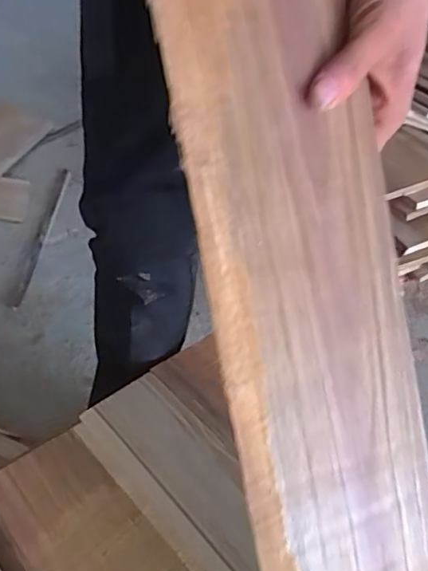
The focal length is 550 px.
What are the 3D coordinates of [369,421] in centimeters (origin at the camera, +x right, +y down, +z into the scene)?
(9.1, 8.1, 31.0)

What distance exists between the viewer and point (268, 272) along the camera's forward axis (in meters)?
0.289

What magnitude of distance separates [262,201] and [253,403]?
4.18 inches

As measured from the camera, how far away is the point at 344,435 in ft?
0.986

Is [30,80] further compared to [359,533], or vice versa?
[30,80]

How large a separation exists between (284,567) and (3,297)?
0.982m

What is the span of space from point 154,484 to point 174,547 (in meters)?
0.068

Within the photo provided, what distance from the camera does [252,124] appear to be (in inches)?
11.60

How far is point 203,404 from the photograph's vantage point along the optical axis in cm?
58.1

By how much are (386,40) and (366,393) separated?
0.200 m

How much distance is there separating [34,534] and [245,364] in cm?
31.7

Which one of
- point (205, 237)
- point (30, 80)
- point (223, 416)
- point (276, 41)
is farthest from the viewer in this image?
point (30, 80)

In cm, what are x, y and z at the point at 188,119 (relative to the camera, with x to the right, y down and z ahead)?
(-1.2, -7.9, 28.0)

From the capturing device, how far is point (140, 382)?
0.602 meters

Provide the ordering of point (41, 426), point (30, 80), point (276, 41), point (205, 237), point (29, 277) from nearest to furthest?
point (205, 237), point (276, 41), point (41, 426), point (29, 277), point (30, 80)

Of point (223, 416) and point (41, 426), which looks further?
point (41, 426)

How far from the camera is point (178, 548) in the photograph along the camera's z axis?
1.505ft

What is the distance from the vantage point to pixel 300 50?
31.9 cm

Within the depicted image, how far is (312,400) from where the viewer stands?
11.51 inches

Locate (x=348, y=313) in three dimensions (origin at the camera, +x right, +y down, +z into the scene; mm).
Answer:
(76, 18, 308)

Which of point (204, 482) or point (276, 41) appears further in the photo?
point (204, 482)

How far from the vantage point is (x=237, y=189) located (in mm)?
288

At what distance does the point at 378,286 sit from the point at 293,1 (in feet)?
0.534
